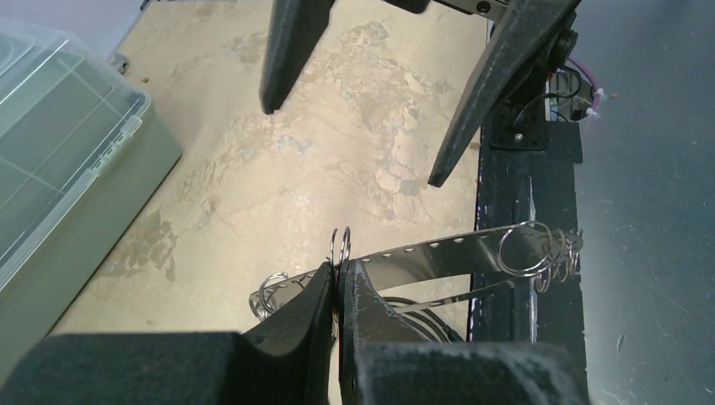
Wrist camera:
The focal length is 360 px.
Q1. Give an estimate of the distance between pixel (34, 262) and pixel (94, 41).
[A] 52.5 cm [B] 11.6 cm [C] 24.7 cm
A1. [A] 52.5 cm

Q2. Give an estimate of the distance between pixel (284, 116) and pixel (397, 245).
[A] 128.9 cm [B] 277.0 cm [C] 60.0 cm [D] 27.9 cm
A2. [D] 27.9 cm

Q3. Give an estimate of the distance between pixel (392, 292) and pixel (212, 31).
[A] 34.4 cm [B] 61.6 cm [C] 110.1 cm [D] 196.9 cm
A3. [B] 61.6 cm

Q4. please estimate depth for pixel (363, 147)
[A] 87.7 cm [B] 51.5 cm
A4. [B] 51.5 cm

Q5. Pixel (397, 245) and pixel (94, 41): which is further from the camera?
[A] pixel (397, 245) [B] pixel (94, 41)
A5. [B] pixel (94, 41)

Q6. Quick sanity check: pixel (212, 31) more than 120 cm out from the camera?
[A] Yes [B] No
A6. [B] No

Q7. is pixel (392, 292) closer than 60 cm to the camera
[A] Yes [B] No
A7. [A] Yes

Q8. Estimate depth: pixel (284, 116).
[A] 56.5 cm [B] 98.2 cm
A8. [A] 56.5 cm

